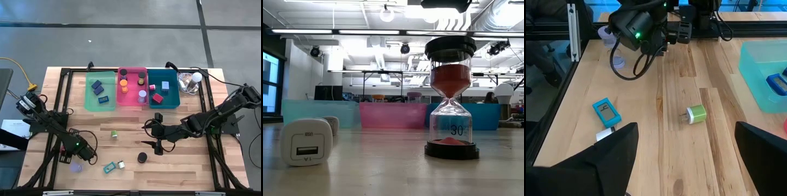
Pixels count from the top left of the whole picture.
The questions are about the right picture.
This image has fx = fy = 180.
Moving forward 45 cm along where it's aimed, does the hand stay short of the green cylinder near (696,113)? Nope
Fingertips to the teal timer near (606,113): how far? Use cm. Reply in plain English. Straight-line range from the fingertips to the teal timer near (606,113): 29.4 cm.
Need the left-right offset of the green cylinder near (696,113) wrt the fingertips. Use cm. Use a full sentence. The horizontal offset in the image from the tool tip to the green cylinder near (696,113) is 3.5 cm to the right.
